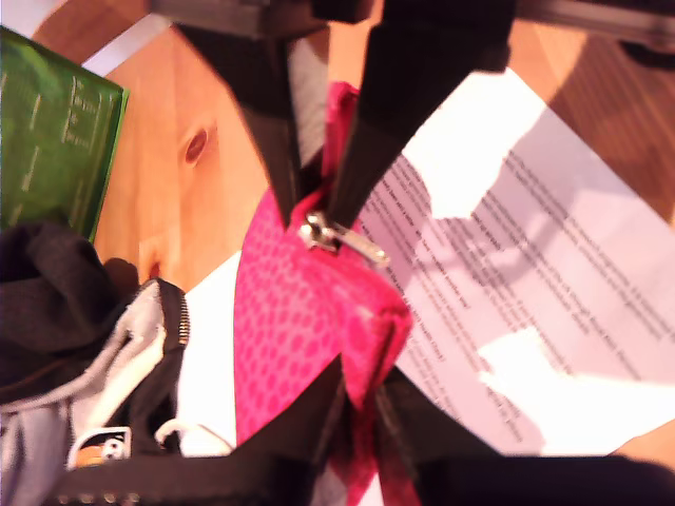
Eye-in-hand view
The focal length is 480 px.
If you measured from the camera, would the point at [584, 414] or the point at [422, 382] be closer? -> the point at [584, 414]
Depth of the point at [308, 103] from the viewer, in metres? -> approximately 0.130 m
What's the z-distance of the point at [382, 343] from the camera, in metres? -> approximately 0.099 m
Of the point at [578, 194] and the point at [148, 195], which lies nearer to the camera? -> the point at [578, 194]
From the camera, how far is the point at [68, 400], in metres? -> approximately 0.354 m
The point at [68, 400] to the point at [584, 414], how far, in metres? -> approximately 0.343 m
Q: distance between the point at [578, 194] and the point at [148, 195], in metres? -> approximately 0.334 m
